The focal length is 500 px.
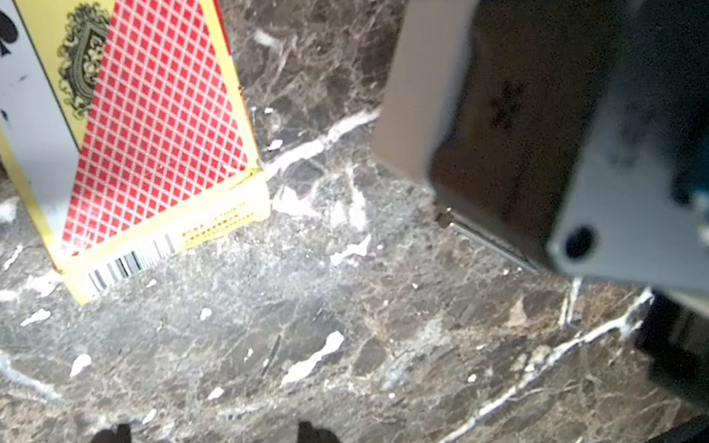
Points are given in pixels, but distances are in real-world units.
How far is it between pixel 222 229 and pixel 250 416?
8.8cm

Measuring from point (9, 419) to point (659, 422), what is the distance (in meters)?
0.40

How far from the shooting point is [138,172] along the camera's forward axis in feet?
0.41

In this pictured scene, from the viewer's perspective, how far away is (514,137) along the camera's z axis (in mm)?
69

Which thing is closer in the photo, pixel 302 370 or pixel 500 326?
pixel 302 370

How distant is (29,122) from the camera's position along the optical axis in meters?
0.10

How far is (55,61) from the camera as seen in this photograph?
10.3cm

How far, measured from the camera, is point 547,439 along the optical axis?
333 mm

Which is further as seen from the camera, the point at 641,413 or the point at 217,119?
the point at 641,413

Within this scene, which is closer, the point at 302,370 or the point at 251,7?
the point at 251,7

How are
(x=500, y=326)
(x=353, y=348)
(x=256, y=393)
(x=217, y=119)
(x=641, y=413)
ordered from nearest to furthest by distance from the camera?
(x=217, y=119)
(x=256, y=393)
(x=353, y=348)
(x=500, y=326)
(x=641, y=413)

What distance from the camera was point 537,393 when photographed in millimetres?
311

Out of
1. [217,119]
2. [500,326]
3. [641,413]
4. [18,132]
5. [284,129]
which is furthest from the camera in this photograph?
[641,413]

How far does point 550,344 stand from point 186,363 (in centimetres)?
19.9

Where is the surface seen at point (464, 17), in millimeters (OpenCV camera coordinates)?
(15, -27, 75)

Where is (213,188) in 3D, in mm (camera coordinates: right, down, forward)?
(-41, -9, 139)

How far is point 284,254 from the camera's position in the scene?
0.19 metres

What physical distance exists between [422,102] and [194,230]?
84 millimetres

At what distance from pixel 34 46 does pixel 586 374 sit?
324mm

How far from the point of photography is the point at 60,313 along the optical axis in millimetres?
144

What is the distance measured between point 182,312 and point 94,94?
0.08 metres

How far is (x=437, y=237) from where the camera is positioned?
22.8cm

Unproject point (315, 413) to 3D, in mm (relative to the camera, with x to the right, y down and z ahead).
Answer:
(-19, 76, 224)
